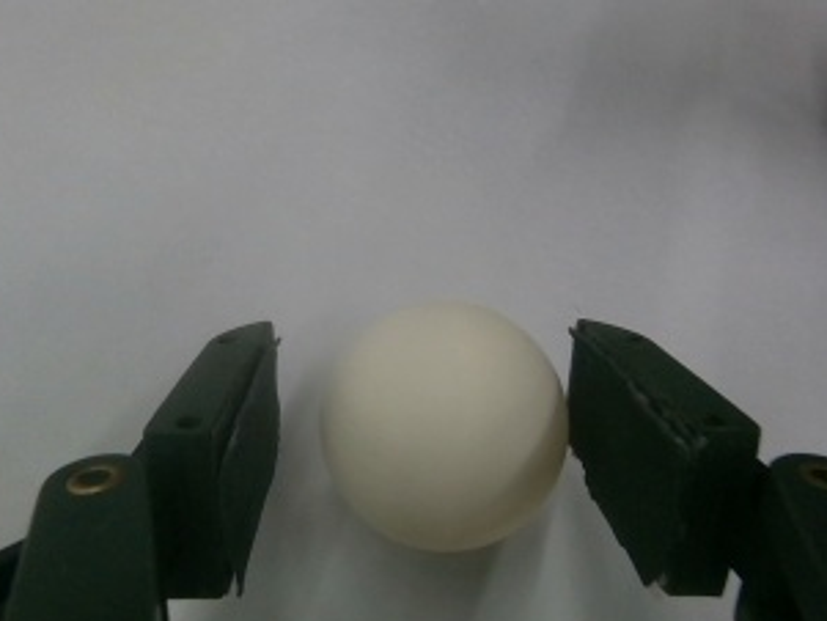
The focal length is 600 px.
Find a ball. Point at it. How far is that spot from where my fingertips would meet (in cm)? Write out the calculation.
Where the fingertips would meet: at (416, 369), depth ≈ 11.4 cm
Ball: at (446, 424), depth ≈ 9.3 cm
Ahead = object depth - fingertip depth = 9.3 - 11.4 = -2.1 cm
Right of the fingertips ≈ 0.3 cm
Down from the fingertips ≈ 0.7 cm
Straight-line distance = √(ahead² + right² + down²) = √((-2.1)² + 0.3² + 0.7²) = 2.2 cm
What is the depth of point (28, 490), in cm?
10.8
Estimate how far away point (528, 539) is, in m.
0.114
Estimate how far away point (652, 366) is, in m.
0.081
